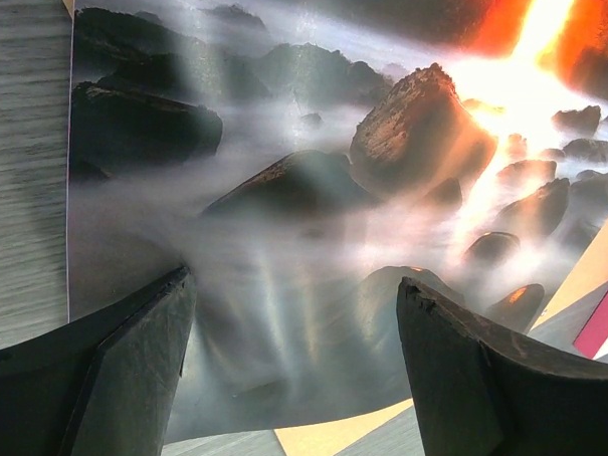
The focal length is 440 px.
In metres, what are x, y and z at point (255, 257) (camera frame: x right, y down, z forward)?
(-0.017, 0.011, 0.157)

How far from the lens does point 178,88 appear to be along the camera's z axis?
11.4cm

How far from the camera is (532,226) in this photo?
0.784 ft

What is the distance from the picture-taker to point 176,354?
13.6 centimetres

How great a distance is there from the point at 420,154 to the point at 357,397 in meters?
0.156

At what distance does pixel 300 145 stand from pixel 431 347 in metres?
0.072

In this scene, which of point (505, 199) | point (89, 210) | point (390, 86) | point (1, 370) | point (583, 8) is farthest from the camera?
point (505, 199)

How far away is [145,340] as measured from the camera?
10.7cm

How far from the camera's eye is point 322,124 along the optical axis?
139 mm

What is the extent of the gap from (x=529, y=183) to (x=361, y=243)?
9.8 centimetres

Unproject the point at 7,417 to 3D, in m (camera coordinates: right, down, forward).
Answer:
(-0.040, 0.026, 0.058)

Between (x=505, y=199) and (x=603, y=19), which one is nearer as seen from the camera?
(x=603, y=19)

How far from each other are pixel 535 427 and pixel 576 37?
16.9cm

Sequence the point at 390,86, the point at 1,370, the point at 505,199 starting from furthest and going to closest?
the point at 505,199 → the point at 390,86 → the point at 1,370

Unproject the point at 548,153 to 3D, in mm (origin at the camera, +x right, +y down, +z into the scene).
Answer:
(117, -36, 208)

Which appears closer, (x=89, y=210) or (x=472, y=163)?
(x=89, y=210)

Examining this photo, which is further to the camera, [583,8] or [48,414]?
[583,8]

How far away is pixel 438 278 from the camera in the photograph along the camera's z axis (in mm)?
221

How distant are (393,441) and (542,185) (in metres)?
0.216

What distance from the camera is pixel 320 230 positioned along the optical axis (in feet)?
0.536

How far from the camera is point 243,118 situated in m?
0.126

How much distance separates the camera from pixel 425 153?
0.548 ft
